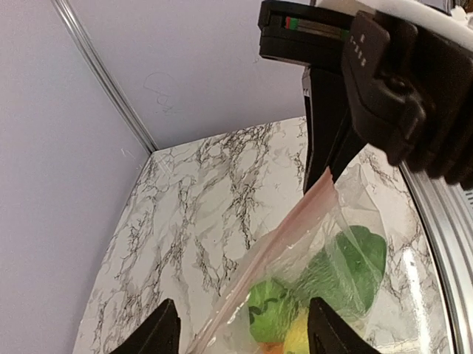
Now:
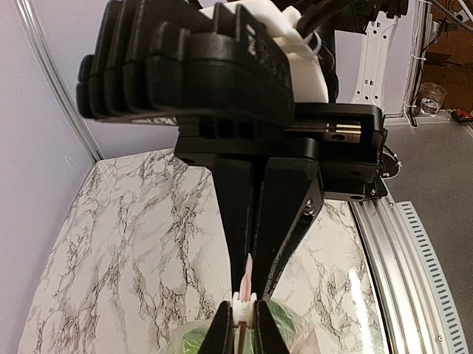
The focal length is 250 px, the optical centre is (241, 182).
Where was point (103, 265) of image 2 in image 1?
[165, 245]
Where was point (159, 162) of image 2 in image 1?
[214, 147]
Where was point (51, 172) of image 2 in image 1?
[109, 164]
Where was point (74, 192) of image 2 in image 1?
[132, 182]
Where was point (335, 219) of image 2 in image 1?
[389, 185]
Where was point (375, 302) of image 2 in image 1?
[432, 263]
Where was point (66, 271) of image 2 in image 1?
[128, 253]
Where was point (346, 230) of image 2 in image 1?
[400, 195]
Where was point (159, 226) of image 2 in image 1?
[220, 204]
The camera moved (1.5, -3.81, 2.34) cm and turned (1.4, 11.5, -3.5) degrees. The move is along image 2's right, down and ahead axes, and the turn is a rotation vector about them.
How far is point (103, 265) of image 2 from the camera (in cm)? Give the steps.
Match in image 1: (165, 245)
Lens distortion: too large to triangulate
Estimated depth ≈ 44.6 cm
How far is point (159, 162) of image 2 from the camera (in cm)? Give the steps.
Match in image 1: (214, 147)
Lens distortion: small
Without the rotation = (214, 147) rotated by (-1.4, -11.5, 3.5) degrees = (164, 149)
Disparity in y = 149 - 162 = -13 px
Pixels from centre = 149 - 182 = -33 px
Depth = (focal length · move down - pixels from centre · move ahead) / disparity = (250 · (-3.81) - (-33) · 2.34) / (-13) = (-952.5 - (-77.22)) / (-13) = -875.28 / (-13) = 67.3 cm
